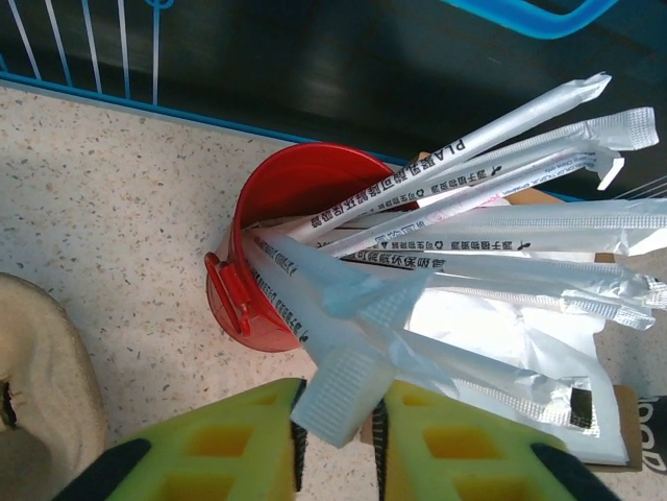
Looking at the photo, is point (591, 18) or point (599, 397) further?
point (599, 397)

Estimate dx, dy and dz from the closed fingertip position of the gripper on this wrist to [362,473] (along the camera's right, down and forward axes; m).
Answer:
(0.018, 0.117, 0.180)

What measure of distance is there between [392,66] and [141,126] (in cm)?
18.0

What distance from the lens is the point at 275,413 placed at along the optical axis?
7.2cm

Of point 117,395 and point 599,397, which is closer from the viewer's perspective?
point 117,395

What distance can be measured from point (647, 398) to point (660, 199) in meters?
0.34

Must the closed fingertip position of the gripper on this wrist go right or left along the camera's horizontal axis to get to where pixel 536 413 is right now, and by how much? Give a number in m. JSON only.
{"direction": "right", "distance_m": 0.053}

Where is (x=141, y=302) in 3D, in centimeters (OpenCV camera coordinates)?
(-11.9, 3.2, 25.1)

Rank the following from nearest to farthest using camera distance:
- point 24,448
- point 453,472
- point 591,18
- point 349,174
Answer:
point 453,472, point 24,448, point 349,174, point 591,18

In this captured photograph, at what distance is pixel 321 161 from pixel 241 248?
6.8 cm

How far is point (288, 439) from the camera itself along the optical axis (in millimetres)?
66

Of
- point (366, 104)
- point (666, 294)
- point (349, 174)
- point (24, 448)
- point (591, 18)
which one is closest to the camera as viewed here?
point (666, 294)

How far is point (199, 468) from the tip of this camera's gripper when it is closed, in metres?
0.04

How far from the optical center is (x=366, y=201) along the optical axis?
21.0cm

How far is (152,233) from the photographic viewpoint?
0.27 metres

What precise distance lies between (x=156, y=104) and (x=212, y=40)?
0.08m

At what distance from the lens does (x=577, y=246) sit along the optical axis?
15.2 centimetres

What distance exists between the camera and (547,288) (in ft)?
0.49

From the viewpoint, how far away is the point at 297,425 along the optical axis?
3.06 inches

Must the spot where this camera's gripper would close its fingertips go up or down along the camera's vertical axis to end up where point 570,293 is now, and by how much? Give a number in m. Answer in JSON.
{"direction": "up", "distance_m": 0.019}

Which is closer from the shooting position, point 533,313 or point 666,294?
point 666,294

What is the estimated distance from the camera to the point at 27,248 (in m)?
0.23

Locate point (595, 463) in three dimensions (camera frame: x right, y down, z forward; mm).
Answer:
(190, 155, 292)

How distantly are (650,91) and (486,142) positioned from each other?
0.22 m

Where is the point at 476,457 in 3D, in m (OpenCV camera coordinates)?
(0.023, 0.034, 0.066)

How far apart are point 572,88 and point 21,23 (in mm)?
298

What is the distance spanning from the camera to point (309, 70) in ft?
0.92
